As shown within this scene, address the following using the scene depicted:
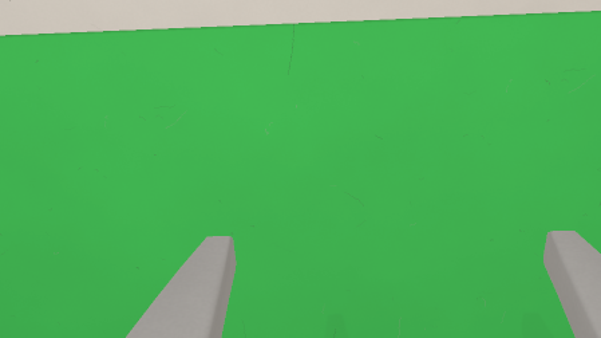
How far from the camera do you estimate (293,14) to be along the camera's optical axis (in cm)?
23.8

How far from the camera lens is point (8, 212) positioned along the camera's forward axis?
0.282 metres

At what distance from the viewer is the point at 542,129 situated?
0.841 feet

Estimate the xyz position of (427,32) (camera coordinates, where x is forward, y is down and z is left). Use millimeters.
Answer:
(240, -48, -45)

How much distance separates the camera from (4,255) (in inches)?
11.52

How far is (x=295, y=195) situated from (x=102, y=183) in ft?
0.254

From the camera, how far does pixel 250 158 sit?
266 millimetres

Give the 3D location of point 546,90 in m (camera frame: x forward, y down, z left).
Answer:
(0.249, -0.029, -0.092)

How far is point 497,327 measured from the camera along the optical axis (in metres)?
0.304

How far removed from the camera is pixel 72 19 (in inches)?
9.52

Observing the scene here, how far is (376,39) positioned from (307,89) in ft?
0.103

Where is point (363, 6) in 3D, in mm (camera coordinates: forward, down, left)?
(236, -57, -22)

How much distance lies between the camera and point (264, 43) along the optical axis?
0.800 ft

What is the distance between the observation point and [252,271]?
0.293 m
